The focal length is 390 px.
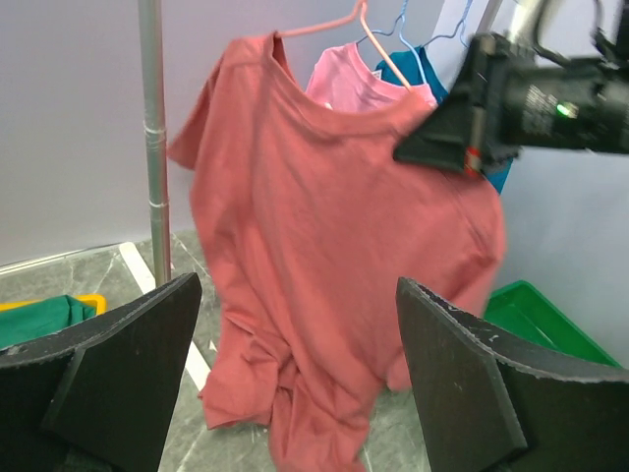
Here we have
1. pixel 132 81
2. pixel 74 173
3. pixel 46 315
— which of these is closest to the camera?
pixel 46 315

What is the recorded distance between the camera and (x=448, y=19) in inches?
32.32

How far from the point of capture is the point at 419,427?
595mm

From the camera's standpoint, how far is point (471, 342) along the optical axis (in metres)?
0.08

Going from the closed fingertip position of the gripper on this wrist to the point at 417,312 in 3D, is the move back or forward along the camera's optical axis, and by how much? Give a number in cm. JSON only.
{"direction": "back", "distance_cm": 2.8}

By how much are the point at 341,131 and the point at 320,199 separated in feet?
0.29

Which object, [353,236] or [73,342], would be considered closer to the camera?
[73,342]

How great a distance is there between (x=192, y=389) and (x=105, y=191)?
0.39 m

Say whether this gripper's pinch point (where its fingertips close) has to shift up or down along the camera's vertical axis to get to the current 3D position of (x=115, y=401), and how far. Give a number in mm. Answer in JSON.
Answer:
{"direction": "down", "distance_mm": 20}

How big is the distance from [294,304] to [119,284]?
353 mm

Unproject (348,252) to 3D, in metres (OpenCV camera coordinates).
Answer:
(0.042, 0.016, 0.464)

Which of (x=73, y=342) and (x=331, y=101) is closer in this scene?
(x=73, y=342)

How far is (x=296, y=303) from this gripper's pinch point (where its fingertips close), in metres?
0.40

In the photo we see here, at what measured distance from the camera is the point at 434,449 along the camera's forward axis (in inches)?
4.07

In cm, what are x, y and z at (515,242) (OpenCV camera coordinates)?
(43.4, 0.8, 82.1)

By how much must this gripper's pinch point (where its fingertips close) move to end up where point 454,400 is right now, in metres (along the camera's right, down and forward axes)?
(0.039, 0.020, -0.060)

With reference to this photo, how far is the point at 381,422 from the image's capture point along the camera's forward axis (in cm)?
59.0

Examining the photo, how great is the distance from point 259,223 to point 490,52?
0.39m

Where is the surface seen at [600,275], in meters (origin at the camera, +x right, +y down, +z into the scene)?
(0.530, 0.069, 0.701)

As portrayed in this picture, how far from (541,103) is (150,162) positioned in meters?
0.39

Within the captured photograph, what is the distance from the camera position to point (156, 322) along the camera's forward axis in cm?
10.9

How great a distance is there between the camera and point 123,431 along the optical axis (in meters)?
0.09

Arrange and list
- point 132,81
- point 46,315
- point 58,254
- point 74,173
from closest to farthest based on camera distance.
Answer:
point 46,315, point 132,81, point 74,173, point 58,254

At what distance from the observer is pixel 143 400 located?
102 millimetres

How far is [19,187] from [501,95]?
0.69m

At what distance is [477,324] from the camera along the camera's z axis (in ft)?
0.32

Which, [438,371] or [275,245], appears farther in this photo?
[275,245]
